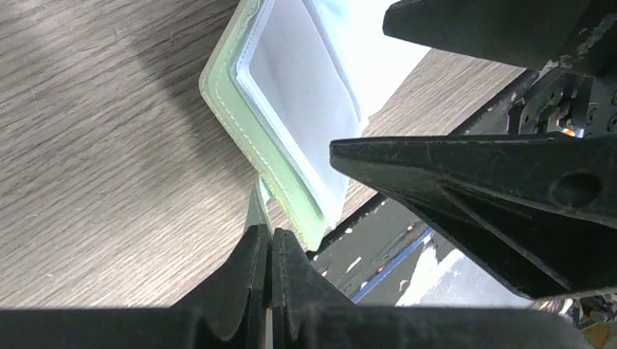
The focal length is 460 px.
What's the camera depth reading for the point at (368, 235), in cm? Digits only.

29.5

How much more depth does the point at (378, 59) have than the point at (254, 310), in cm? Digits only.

14.2

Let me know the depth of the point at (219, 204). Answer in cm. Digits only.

20.0

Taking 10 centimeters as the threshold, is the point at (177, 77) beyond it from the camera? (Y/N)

Y

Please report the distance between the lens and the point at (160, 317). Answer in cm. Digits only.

3.3

